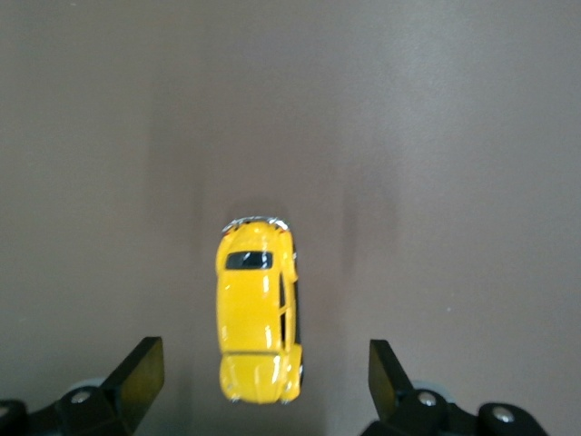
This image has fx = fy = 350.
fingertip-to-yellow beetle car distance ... 2.1 centimeters
